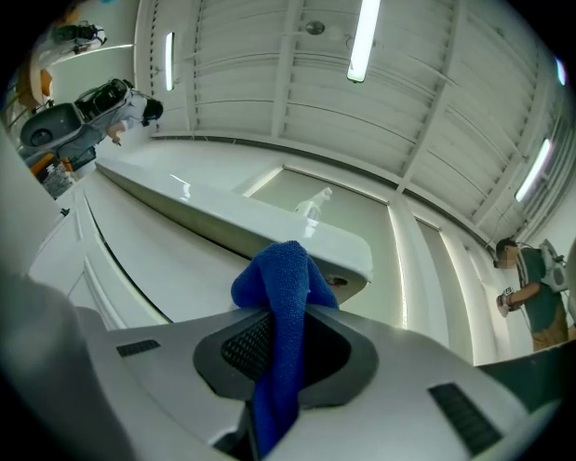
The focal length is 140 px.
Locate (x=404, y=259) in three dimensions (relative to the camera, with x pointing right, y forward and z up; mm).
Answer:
(1039, 1031, -254)

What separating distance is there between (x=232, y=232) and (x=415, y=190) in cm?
242.1

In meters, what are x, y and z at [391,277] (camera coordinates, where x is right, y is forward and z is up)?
(0.813, 0.929, -0.372)

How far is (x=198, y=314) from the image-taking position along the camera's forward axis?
103mm

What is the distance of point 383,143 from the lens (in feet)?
5.01

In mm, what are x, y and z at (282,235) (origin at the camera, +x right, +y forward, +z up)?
(-5, 126, -4)

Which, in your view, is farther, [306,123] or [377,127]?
[306,123]

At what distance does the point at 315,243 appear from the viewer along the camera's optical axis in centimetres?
12.5

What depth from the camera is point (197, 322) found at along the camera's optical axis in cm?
5.8

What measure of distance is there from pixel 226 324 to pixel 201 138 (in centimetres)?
347.0

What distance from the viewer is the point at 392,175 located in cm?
161.0

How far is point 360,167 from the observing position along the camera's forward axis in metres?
1.73

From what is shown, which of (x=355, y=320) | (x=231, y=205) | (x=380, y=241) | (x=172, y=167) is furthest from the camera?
(x=172, y=167)

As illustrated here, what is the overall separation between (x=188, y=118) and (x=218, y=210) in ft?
11.67

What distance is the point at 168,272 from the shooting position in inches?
4.82

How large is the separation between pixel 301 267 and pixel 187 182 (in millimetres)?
194

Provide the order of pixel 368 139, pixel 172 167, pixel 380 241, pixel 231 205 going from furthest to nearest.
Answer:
pixel 368 139 → pixel 172 167 → pixel 380 241 → pixel 231 205

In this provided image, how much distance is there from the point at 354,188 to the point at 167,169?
2392 millimetres

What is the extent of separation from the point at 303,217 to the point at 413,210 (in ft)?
7.59

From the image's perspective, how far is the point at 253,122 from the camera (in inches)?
77.03

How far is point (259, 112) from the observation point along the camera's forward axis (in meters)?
1.82

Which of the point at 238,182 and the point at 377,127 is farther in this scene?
the point at 377,127
